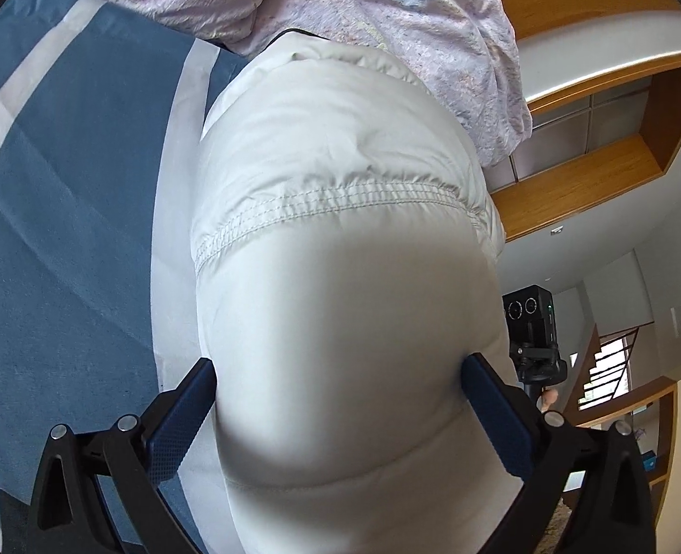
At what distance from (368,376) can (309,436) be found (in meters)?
0.027

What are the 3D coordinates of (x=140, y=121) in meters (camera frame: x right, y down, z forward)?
(-0.120, -0.093, 0.125)

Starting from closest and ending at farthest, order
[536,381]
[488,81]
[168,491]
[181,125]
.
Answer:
1. [168,491]
2. [181,125]
3. [536,381]
4. [488,81]

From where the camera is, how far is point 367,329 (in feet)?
0.300

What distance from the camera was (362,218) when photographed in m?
0.096

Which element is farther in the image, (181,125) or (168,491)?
(181,125)

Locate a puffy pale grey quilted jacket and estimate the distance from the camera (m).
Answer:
(337,234), 0.093 m

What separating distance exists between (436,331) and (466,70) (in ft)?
1.240

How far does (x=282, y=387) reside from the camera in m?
0.084

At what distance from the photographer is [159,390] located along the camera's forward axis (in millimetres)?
101

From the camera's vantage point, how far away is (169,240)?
0.425 feet

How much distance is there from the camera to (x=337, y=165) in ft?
0.314

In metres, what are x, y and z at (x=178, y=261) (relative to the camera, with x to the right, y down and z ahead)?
(-0.082, -0.008, 0.131)

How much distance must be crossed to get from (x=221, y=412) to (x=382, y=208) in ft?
0.311

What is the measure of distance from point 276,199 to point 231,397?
7.0 cm

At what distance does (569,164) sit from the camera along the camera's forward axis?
1.128 metres

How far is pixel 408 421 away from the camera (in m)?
0.091
